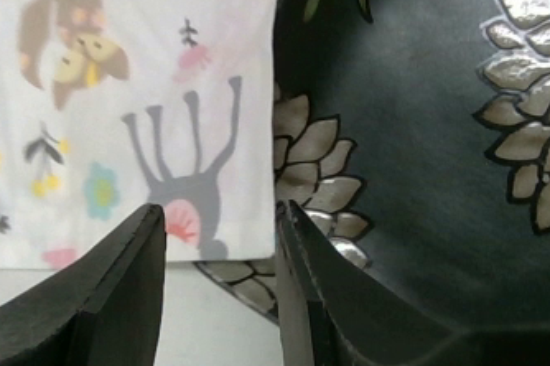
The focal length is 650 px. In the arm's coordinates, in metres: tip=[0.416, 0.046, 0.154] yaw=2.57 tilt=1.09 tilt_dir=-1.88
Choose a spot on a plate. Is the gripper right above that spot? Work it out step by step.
Plate: at (536, 60)
Where the gripper would land: (359, 221)
Gap right in the image ~ 0.065 m
Gap up in the image ~ 0.054 m
Image right, in the arm's axes = (cos(yaw), sin(yaw)) = (cos(2.57), sin(2.57)) = (-0.841, 0.541)
Image up, in the arm's axes = (-sin(yaw), cos(yaw)) = (-0.541, -0.841)
Move = gap right * image right + gap up * image up = 0.065 * (-0.841, 0.541) + 0.054 * (-0.541, -0.841) = (-0.084, -0.010) m
Goal = tip + move = (0.416, 0.046) + (-0.084, -0.010) = (0.332, 0.036) m
Distance to move = sqrt((-0.084)**2 + (-0.010)**2) = 0.085 m
Lined up (within 0.02 m)? 0.085 >= 0.02, so no
